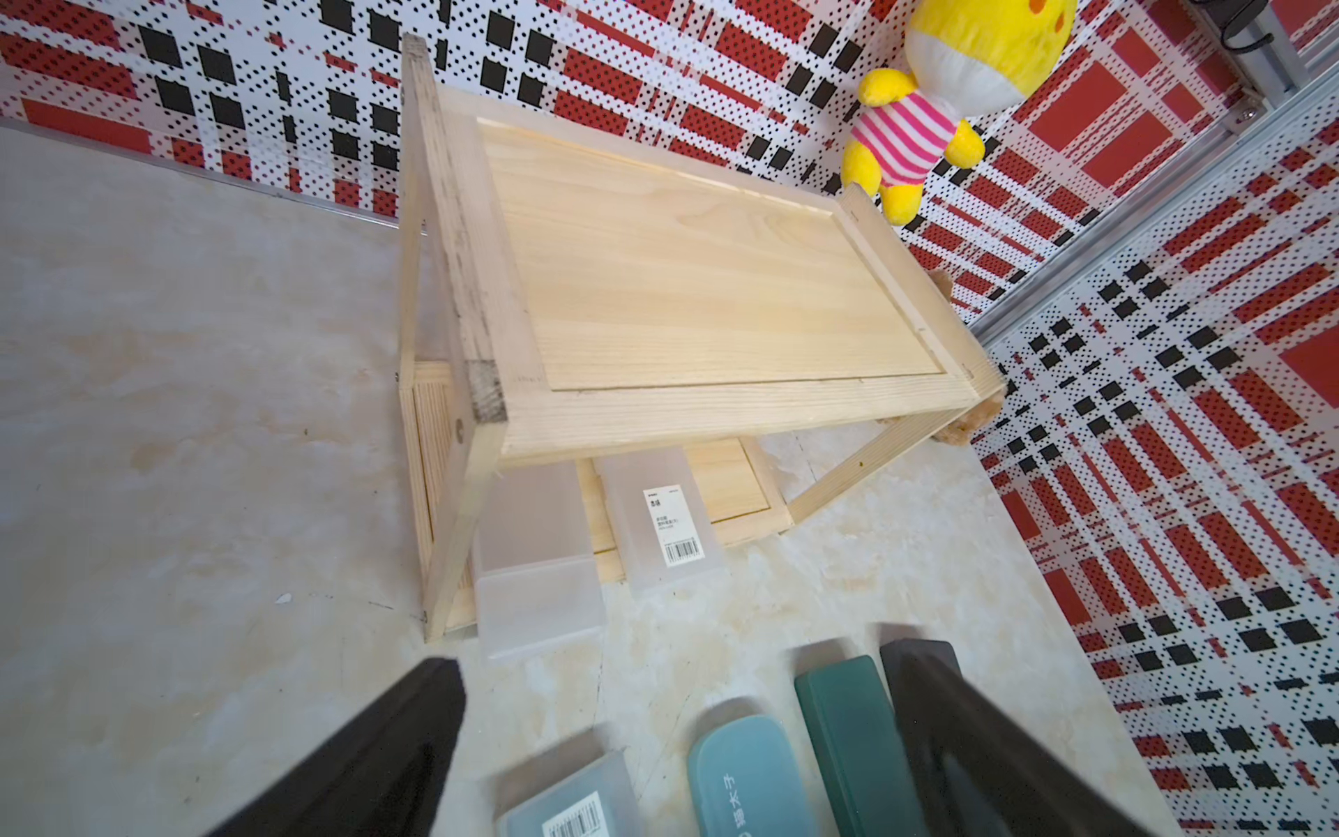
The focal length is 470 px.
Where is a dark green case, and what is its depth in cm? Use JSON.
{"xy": [844, 699], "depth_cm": 36.7}
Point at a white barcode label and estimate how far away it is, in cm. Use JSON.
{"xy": [681, 545], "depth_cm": 34.0}
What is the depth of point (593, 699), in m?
0.308
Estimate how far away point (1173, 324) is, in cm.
59.7
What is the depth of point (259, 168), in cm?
41.9
